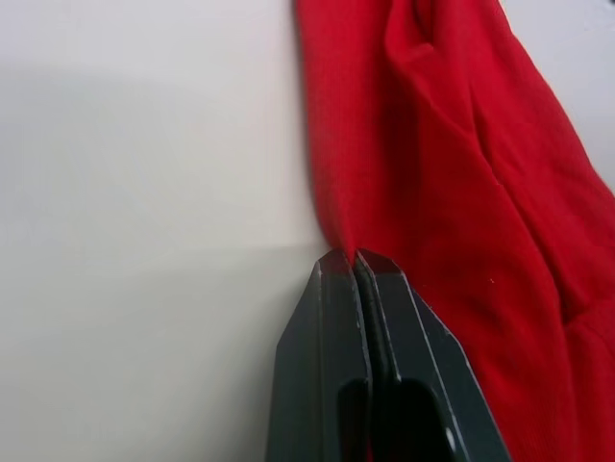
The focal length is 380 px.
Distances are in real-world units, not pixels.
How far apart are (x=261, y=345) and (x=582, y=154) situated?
16.1 cm

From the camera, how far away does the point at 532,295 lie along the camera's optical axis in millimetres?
91

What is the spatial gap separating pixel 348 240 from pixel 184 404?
53 mm

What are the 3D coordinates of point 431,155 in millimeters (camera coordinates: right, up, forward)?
(37, 22, 113)

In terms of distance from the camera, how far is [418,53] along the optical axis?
0.454 ft

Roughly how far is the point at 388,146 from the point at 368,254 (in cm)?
4.3

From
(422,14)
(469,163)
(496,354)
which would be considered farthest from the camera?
(422,14)

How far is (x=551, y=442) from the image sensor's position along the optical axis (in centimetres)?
7.6

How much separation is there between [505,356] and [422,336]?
3.5cm

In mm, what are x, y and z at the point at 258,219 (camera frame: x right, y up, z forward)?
(-12, 3, 97)

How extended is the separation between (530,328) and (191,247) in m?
0.081

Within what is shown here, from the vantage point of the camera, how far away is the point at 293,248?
0.097m

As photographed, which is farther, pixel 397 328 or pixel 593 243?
pixel 593 243

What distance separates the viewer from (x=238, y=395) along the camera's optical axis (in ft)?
0.257

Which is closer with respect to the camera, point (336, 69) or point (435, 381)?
point (435, 381)

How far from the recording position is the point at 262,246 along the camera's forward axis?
95 millimetres

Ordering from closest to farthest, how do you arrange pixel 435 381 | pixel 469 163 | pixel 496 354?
pixel 435 381 → pixel 496 354 → pixel 469 163

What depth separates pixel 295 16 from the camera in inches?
5.22

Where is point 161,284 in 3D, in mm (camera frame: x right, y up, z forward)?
(-32, -12, 83)

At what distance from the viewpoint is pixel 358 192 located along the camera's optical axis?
0.356ft

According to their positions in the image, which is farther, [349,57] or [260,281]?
[349,57]

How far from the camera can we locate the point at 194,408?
75 mm

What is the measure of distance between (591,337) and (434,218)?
51 mm
